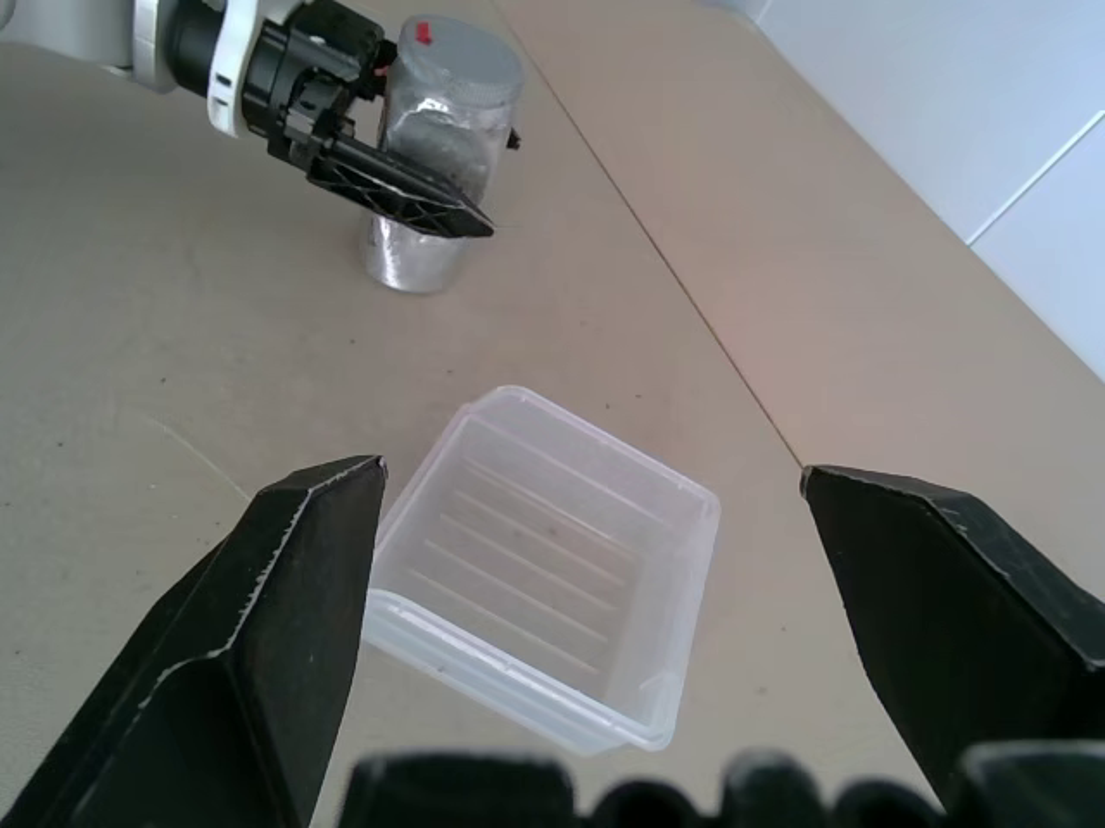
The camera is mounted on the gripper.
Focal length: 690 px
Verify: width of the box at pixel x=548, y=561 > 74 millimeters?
yes
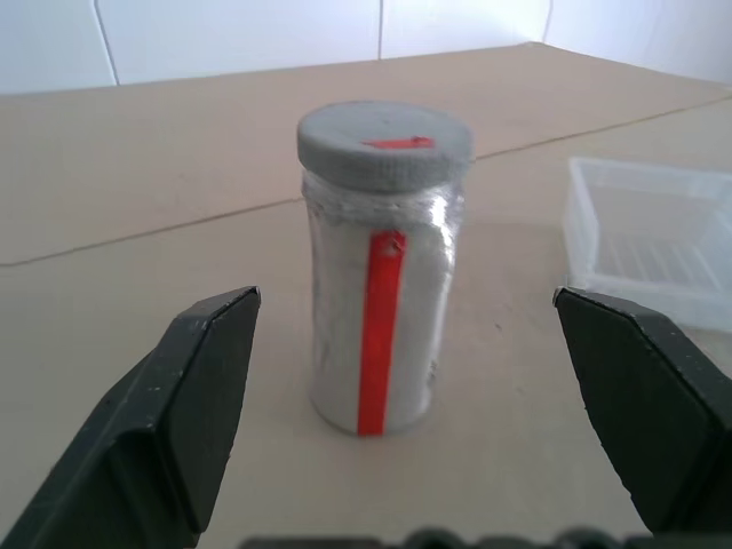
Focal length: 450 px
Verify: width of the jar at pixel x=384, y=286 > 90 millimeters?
no
